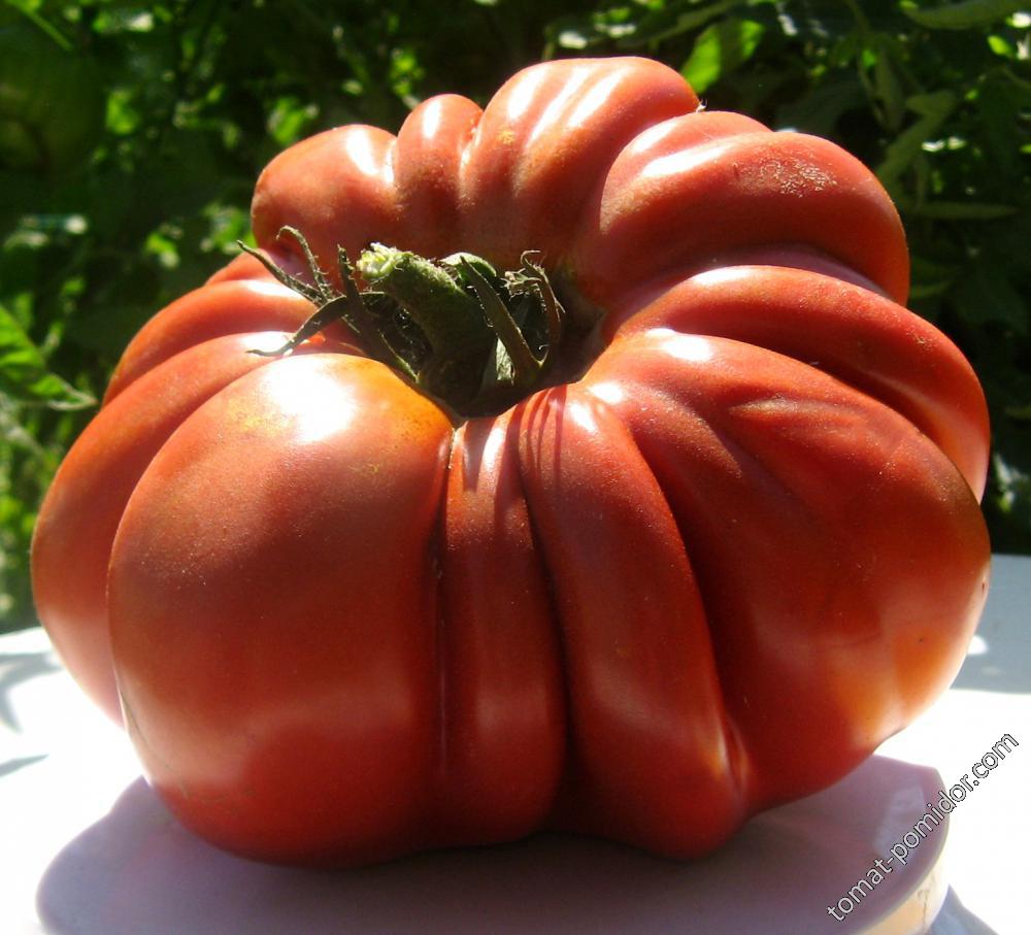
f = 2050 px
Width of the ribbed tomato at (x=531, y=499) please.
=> 12.1 cm
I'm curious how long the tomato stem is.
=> 4.5 cm
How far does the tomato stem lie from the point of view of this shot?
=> 27.7 cm
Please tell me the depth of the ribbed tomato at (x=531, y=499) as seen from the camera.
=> 25.8 cm
